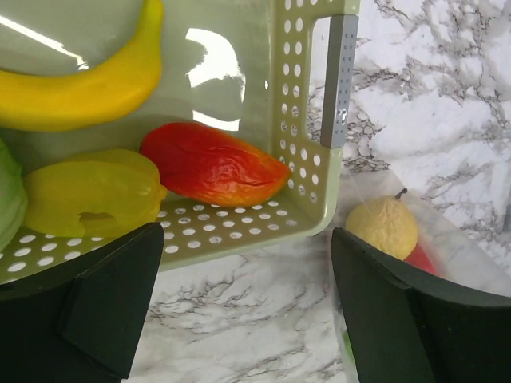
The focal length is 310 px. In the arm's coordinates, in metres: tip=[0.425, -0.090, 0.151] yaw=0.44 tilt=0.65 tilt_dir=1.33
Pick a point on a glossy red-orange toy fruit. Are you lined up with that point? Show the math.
Glossy red-orange toy fruit: pixel (208, 167)
Where the gripper would land if lowered straight down: (199, 184)
Error right in the image ≈ 0.007 m
Error up in the image ≈ 0.012 m
Image right, in the arm's axes = (cos(yaw), sin(yaw)) = (cos(0.44), sin(0.44)) = (0.905, 0.426)
Image up, in the arm's axes = (-sin(yaw), cos(yaw)) = (-0.426, 0.905)
Move = error right × image right + error up × image up = 0.007 × (0.905, 0.426) + 0.012 × (-0.426, 0.905) = (0.001, 0.014) m
New position = tip + move = (0.425, -0.090) + (0.001, 0.014) = (0.426, -0.076) m
Length of the move = √(0.001² + 0.014²) = 0.014 m
Lined up (within 0.02 m)? 0.014 < 0.02, so yes
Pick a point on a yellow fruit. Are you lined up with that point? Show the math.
Yellow fruit: pixel (100, 95)
Where the gripper would land if lowered straight down: (199, 184)
Error right in the image ≈ -0.052 m
Error up in the image ≈ 0.060 m
Image right, in the arm's axes = (cos(yaw), sin(yaw)) = (cos(0.44), sin(0.44)) = (0.905, 0.426)
Image up, in the arm's axes = (-sin(yaw), cos(yaw)) = (-0.426, 0.905)
Move = error right × image right + error up × image up = -0.052 × (0.905, 0.426) + 0.060 × (-0.426, 0.905) = (-0.073, 0.032) m
New position = tip + move = (0.425, -0.090) + (-0.073, 0.032) = (0.352, -0.058) m
Length of the move = √((-0.073)² + 0.032²) = 0.080 m
Lined up (within 0.02 m)? 0.080 ≥ 0.02, so no
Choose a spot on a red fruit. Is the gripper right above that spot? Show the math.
Red fruit: pixel (417, 258)
Where the gripper would land if lowered straight down: (199, 184)
Error right in the image ≈ 0.214 m
Error up in the image ≈ -0.107 m
Image right, in the arm's axes = (cos(yaw), sin(yaw)) = (cos(0.44), sin(0.44)) = (0.905, 0.426)
Image up, in the arm's axes = (-sin(yaw), cos(yaw)) = (-0.426, 0.905)
Move = error right × image right + error up × image up = 0.214 × (0.905, 0.426) + (-0.107) × (-0.426, 0.905) = (0.239, -0.006) m
New position = tip + move = (0.425, -0.090) + (0.239, -0.006) = (0.664, -0.096) m
Length of the move = √(0.239² + (-0.006)²) = 0.239 m
Lined up (within 0.02 m)? 0.239 ≥ 0.02, so no
